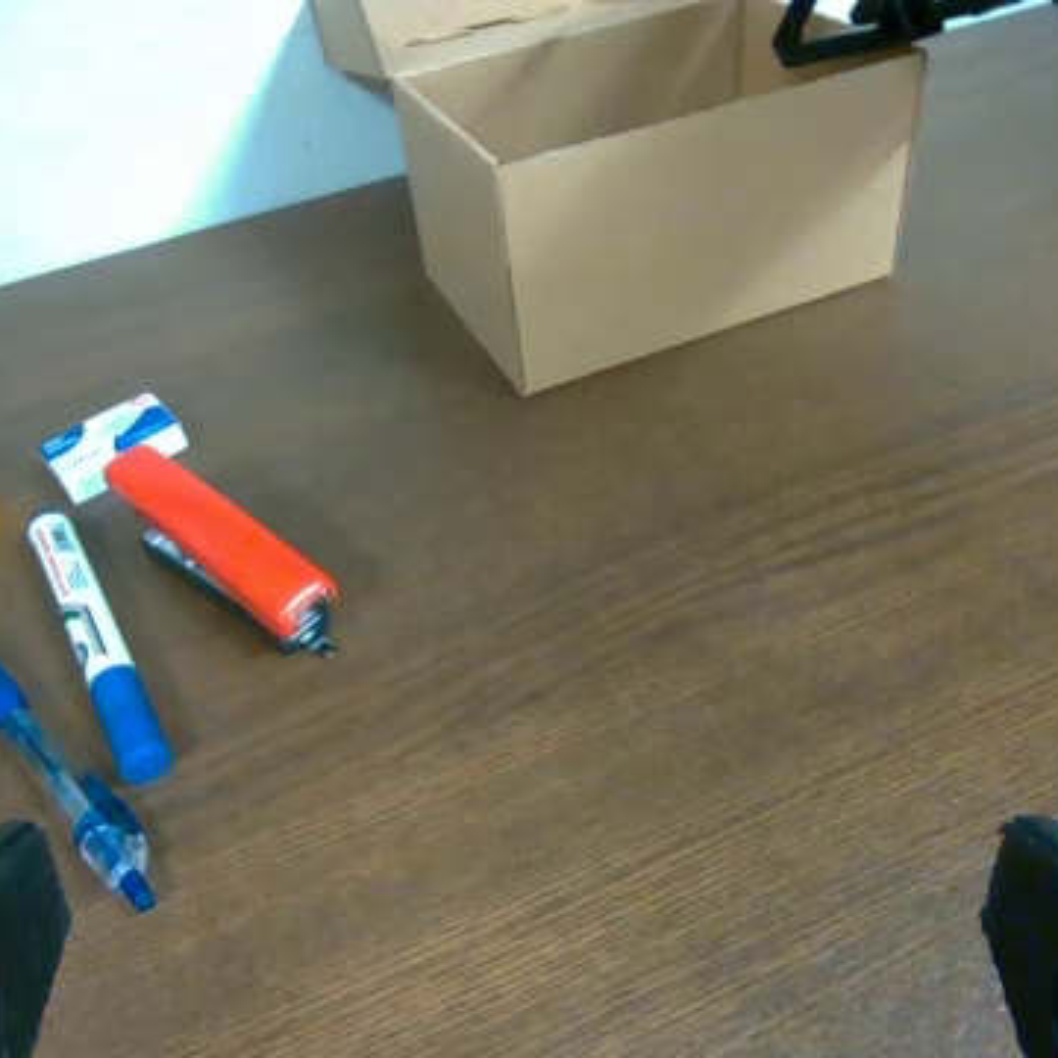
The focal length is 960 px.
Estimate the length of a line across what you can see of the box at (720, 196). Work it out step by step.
Physical span ~ 22.2 cm
Opposite edges: (412, 196), (903, 196)
Apparent span = 903 - 412 = 491 px
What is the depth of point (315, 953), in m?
0.24
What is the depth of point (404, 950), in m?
0.24
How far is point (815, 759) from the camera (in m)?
0.27
